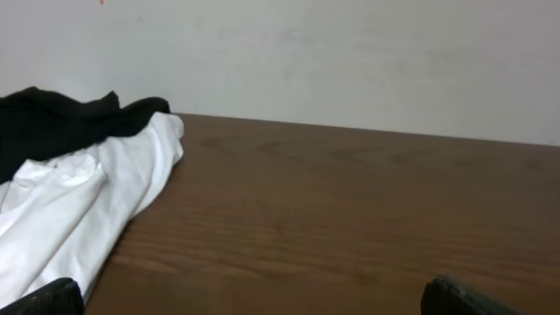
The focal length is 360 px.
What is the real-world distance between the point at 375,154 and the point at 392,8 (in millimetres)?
223

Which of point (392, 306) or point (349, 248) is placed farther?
point (349, 248)

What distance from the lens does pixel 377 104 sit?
640 mm

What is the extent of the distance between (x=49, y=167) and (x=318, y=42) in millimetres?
419

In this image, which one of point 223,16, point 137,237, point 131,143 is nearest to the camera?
point 137,237

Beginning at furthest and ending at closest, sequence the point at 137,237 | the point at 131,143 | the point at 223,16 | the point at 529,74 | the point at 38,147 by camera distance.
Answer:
the point at 529,74
the point at 223,16
the point at 131,143
the point at 38,147
the point at 137,237

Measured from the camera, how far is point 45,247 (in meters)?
0.261

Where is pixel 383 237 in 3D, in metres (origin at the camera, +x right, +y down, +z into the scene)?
(0.111, 0.087, 0.397)

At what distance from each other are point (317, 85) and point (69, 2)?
39.7 centimetres

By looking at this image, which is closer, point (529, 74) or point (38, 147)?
point (38, 147)

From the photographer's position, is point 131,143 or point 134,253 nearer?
point 134,253

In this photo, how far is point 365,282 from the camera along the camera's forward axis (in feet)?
1.098

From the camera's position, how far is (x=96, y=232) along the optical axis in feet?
0.982

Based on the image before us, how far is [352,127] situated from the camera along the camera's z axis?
2.154 feet

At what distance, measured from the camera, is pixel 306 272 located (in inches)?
13.14

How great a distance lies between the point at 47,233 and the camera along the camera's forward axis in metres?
0.271

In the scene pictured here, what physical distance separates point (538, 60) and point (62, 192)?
2.388 ft

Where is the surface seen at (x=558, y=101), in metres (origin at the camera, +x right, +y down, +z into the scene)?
(0.492, -0.098, 0.675)

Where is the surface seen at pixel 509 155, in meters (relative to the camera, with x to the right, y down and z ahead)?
(0.394, -0.003, 0.648)

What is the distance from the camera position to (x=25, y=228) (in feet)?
0.878

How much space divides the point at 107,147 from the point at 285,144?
0.844 feet

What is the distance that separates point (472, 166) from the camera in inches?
23.09

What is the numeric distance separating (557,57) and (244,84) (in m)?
0.521
